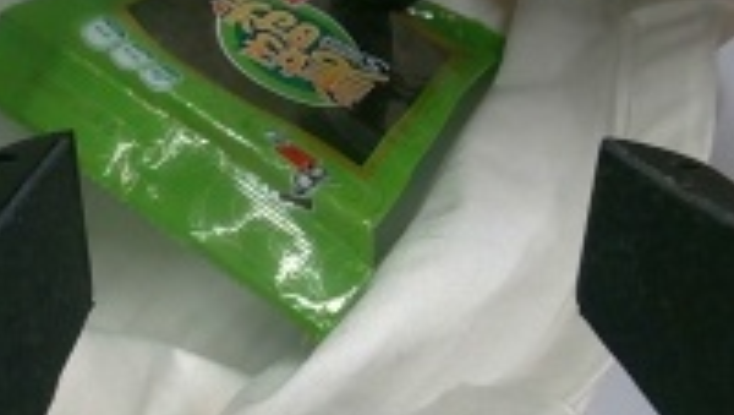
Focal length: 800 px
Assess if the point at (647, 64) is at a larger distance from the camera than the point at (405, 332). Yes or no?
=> yes
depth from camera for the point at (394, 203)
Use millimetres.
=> 237 millimeters
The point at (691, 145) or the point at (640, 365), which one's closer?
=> the point at (640, 365)
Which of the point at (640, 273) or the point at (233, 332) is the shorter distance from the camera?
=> the point at (640, 273)
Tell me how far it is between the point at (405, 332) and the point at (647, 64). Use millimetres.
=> 125 millimeters
